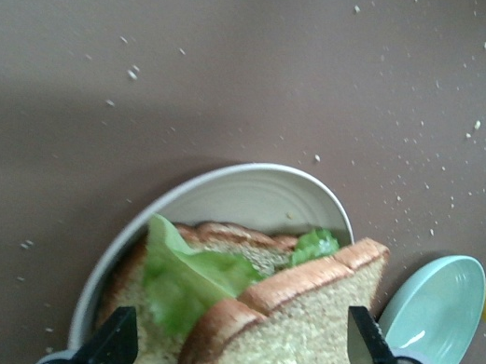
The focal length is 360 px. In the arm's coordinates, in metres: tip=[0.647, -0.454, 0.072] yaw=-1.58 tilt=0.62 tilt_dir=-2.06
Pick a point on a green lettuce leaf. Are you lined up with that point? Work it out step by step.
Green lettuce leaf: at (185, 276)
Going straight down, the gripper lands at: (207, 271)
Error right in the image ≈ -0.011 m
Error up in the image ≈ -0.002 m
Image right, in the arm's axes = (cos(yaw), sin(yaw)) = (cos(-1.58), sin(-1.58)) = (-0.009, -1.000)
Image up, in the arm's axes = (-sin(yaw), cos(yaw)) = (1.000, -0.009)
Move = error right × image right + error up × image up = -0.011 × (-0.009, -1.000) + (-0.002) × (1.000, -0.009) = (-0.002, 0.011) m
Goal = tip + move = (0.647, -0.454) + (-0.002, 0.011) = (0.645, -0.443) m
Distance to move = √((-0.002)² + 0.011²) = 0.011 m
Lined up (within 0.02 m)? 0.011 < 0.02, so yes
